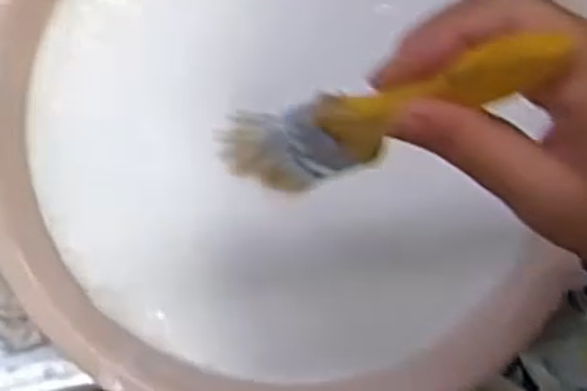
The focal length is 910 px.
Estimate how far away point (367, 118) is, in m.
0.317
